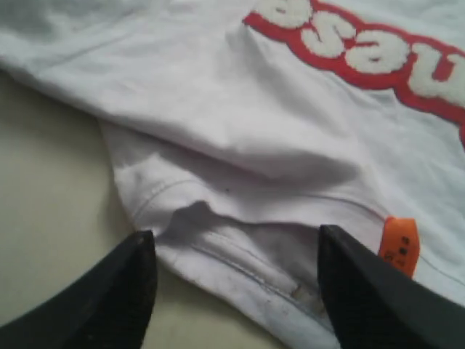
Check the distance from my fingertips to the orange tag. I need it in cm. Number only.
7.1
